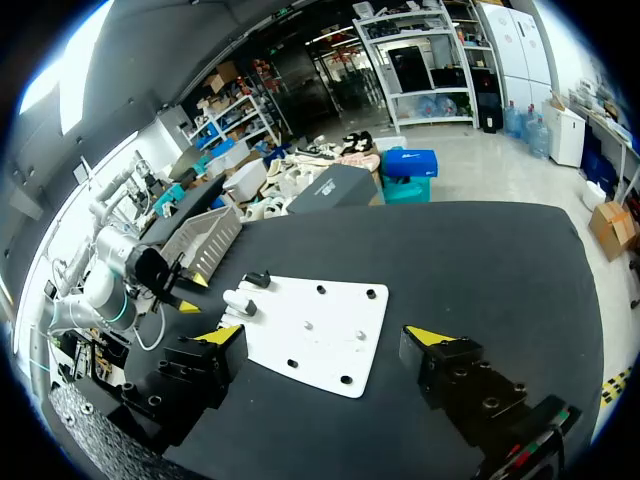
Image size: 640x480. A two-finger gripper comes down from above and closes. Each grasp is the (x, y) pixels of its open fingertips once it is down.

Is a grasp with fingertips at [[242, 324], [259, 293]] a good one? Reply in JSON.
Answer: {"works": true}

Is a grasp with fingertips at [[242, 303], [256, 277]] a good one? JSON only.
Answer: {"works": false, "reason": "finger_hits_object"}

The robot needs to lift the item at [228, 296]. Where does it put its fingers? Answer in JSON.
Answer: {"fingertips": [[238, 317], [250, 295]]}

